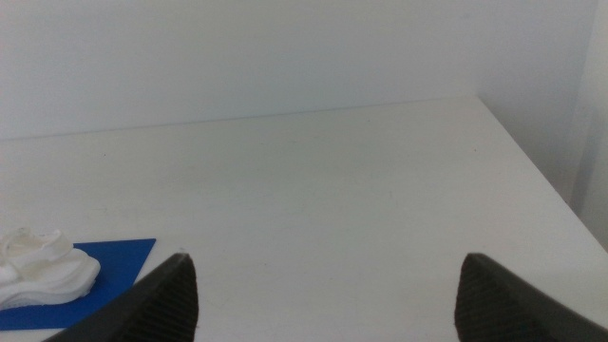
To be level with the shoe, the gripper must still advance 7.8 in.
From the hand's current position, the shoe is to the left.
